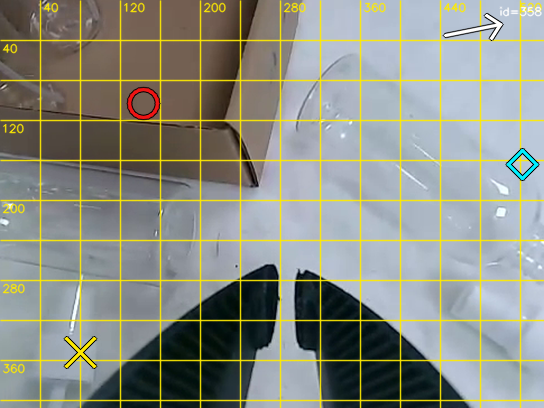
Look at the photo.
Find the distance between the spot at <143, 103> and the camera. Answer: 0.251 m
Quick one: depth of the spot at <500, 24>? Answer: 0.238 m
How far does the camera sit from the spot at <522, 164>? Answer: 0.211 m
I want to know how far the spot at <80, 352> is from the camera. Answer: 0.203 m
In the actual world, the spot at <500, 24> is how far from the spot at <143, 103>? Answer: 0.175 m
